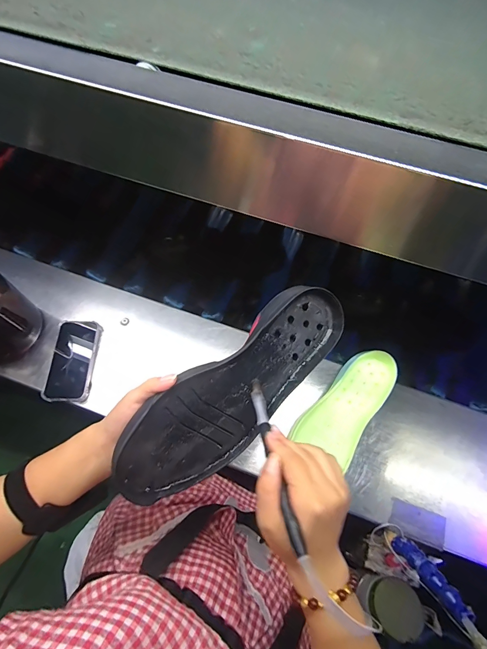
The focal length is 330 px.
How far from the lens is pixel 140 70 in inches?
11.65

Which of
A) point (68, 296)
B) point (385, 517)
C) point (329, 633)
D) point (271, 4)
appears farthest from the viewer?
point (68, 296)

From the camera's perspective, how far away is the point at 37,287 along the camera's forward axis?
2.284 feet

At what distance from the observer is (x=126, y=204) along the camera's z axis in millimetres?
810

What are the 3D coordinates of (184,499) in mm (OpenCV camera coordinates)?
(-88, 260, 479)

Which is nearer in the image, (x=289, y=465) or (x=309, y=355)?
(x=289, y=465)

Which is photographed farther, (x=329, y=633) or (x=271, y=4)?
(x=271, y=4)

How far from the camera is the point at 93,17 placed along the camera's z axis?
1.113 feet

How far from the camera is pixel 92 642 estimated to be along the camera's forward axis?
8.88 inches

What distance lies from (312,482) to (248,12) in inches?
18.60

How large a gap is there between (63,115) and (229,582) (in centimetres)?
75.8

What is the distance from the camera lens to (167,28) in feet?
1.099

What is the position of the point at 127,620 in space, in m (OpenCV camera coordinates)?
(-0.090, 0.231, 0.251)

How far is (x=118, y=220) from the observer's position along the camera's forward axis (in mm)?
800

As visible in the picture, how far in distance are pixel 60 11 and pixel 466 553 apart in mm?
893

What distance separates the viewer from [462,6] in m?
0.368

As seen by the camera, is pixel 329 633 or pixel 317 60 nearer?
pixel 329 633

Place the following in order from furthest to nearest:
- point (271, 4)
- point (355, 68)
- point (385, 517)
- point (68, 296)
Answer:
point (68, 296)
point (385, 517)
point (271, 4)
point (355, 68)

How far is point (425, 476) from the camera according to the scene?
55.0 cm

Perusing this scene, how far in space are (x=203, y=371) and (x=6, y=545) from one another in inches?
10.22

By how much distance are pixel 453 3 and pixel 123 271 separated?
0.706 metres

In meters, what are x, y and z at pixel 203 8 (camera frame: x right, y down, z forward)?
(-0.044, -0.345, 0.358)
